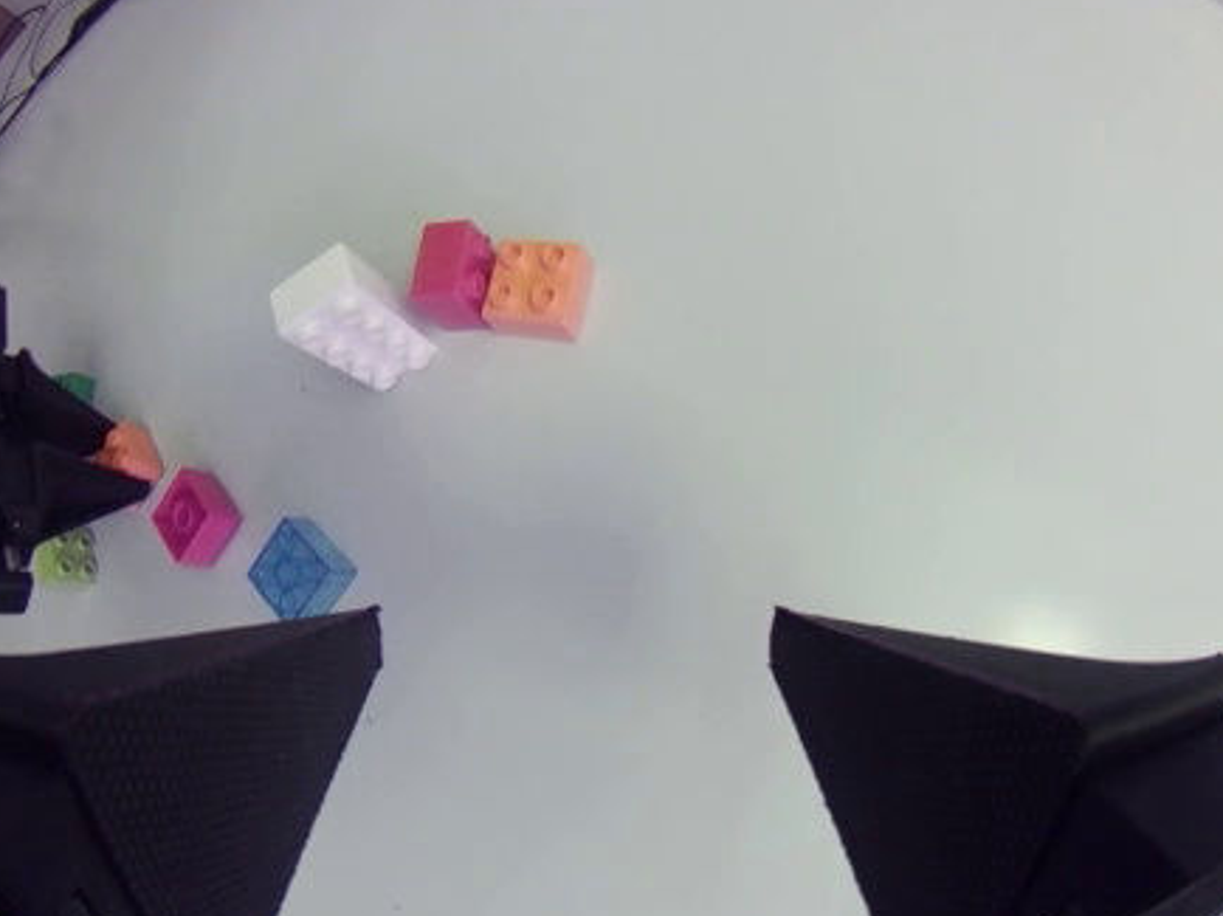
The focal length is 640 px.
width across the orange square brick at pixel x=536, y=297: 3.3 centimeters
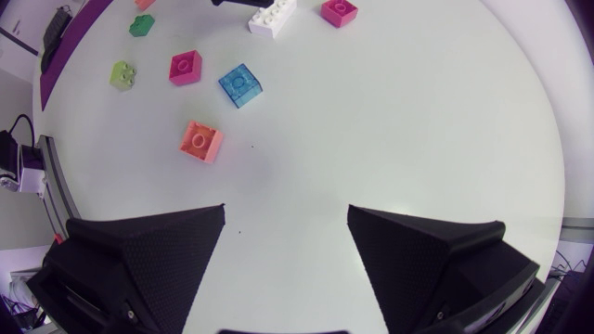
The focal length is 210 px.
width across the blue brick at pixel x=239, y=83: 2.9 centimeters
